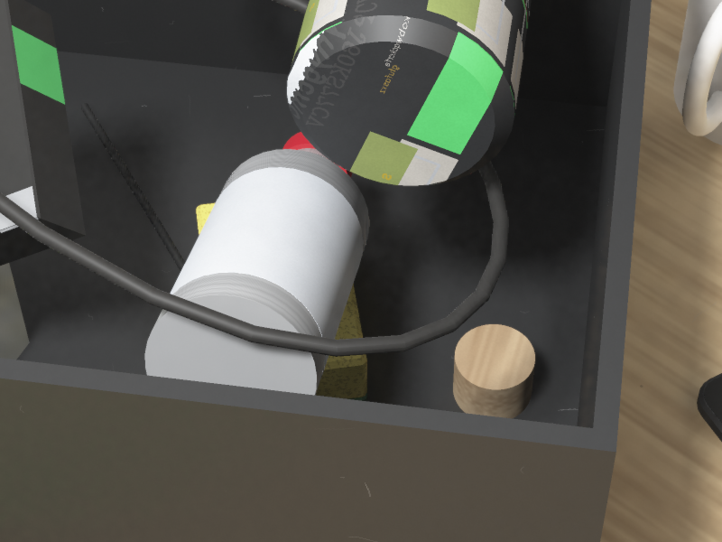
1. What's the range from the camera to the cylinder at (x=494, y=371)?
1) 729mm
2) 1432mm
3) 520mm
4) 1021mm
1
2. How far does the bottle at (x=267, y=272) lie from the point of view of this shot?
1) 394mm
2) 628mm
3) 248mm
2
3. Depth reading at the surface at (x=355, y=346)?
1) 360mm
2) 612mm
3) 1042mm
2
